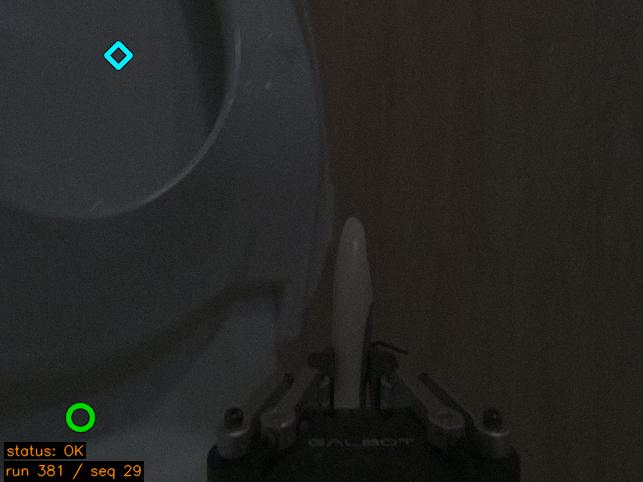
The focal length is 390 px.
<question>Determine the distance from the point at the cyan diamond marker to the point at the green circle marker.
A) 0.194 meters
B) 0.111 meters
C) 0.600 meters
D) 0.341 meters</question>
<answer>A</answer>
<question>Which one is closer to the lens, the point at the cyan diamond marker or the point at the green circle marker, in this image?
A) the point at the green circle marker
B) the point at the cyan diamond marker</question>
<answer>A</answer>
